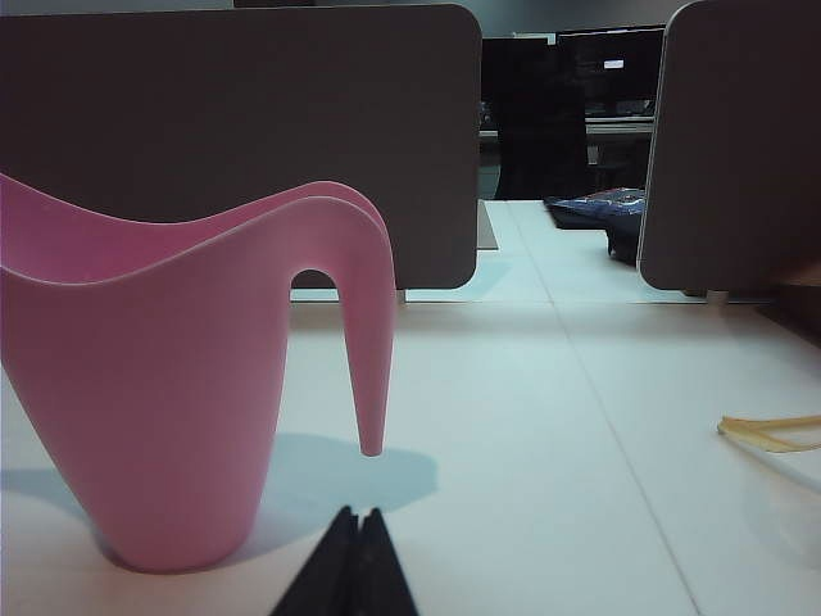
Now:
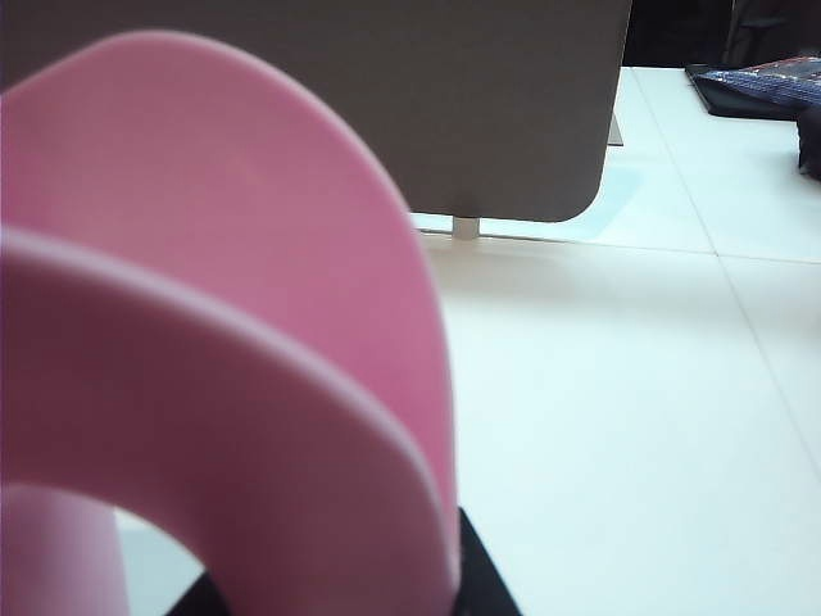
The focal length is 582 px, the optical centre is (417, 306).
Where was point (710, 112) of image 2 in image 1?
[557, 226]
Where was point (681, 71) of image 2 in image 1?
[540, 201]
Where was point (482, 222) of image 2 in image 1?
[407, 292]
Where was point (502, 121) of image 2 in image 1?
[413, 227]
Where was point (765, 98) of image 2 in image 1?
[593, 215]
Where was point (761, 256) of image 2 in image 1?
[579, 301]
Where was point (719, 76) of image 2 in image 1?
[564, 203]
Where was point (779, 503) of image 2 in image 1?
[572, 399]
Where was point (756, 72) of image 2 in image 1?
[586, 199]
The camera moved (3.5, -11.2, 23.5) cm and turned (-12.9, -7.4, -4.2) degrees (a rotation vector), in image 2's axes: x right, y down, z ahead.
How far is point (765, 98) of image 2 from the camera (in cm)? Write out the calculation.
Match in image 1: (593, 215)
Lens distortion: small
Without the rotation = (593, 215) rotated by (12.9, 7.4, 4.2) degrees = (706, 83)
Shift in x = 706 - 765 = -59 px
Pixels from centre = 706 - 417 = 289 px
Depth = (focal length * move right - pixels from centre * move ahead) / shift = (582 * 3.5 - 289 * 23.5) / (-59) = (2037 - 6791.5) / (-59) = -4754.5 / (-59) = 80.6 cm
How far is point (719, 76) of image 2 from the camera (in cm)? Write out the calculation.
Match in image 1: (564, 203)
Lens distortion: small
Without the rotation = (564, 203) rotated by (12.9, 7.4, 4.2) degrees = (674, 67)
Shift in x = 674 - 719 = -45 px
Pixels from centre = 674 - 417 = 257 px
Depth = (focal length * move right - pixels from centre * move ahead) / shift = (582 * 3.5 - 257 * 23.5) / (-45) = (2037 - 6039.5) / (-45) = -4002.5 / (-45) = 88.9 cm
